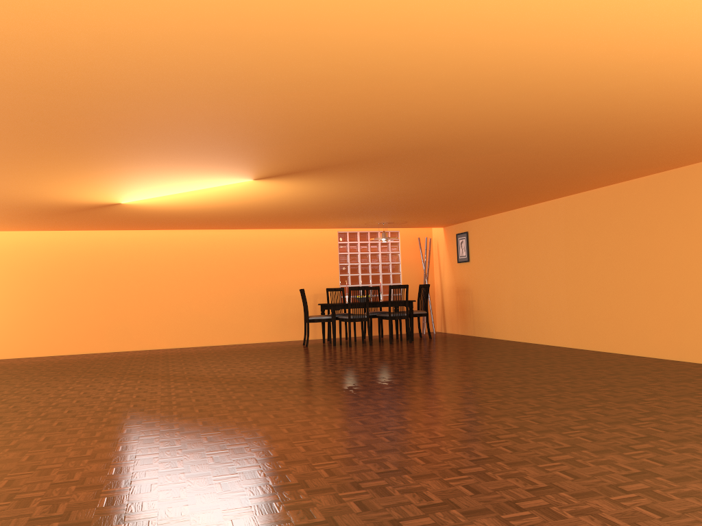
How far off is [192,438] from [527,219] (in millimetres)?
5579

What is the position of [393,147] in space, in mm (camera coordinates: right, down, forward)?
(290, -794, 4181)

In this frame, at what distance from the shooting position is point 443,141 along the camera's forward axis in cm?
406

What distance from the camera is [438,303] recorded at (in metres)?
10.2

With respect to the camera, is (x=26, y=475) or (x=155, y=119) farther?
(x=155, y=119)

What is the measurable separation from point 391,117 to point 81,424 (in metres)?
2.60

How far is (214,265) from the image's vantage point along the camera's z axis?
922 centimetres

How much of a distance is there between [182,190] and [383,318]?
3828 millimetres

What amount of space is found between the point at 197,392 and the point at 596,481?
10.7ft

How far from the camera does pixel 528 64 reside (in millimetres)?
2696

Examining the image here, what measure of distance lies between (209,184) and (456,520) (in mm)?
3997

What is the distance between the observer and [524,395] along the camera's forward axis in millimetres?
4043

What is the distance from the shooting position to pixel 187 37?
2.28 meters

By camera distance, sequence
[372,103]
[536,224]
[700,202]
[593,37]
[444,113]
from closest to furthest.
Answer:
1. [593,37]
2. [372,103]
3. [444,113]
4. [700,202]
5. [536,224]

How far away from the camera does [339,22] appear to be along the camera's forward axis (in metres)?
2.20

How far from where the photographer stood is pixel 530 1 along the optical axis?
82.5 inches

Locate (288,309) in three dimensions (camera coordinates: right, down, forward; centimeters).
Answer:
(-98, 72, 952)

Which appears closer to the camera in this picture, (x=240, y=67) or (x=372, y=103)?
(x=240, y=67)

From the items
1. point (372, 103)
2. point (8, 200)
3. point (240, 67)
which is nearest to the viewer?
point (240, 67)

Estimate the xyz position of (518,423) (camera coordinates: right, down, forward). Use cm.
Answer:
(89, 85, 323)

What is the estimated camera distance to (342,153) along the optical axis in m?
4.31

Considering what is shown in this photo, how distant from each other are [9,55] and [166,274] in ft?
22.5

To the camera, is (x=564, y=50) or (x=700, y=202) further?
(x=700, y=202)
